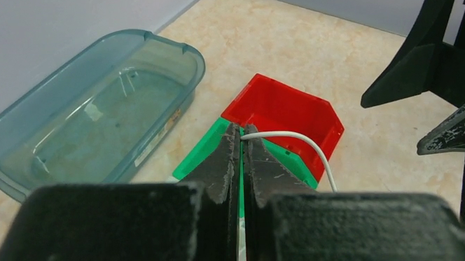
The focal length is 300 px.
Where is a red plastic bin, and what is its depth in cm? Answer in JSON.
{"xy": [271, 106], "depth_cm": 57.3}
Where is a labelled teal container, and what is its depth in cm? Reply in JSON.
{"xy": [77, 134], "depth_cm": 56.0}
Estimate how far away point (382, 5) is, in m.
0.796
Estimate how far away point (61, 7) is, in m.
0.549
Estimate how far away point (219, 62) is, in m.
0.691
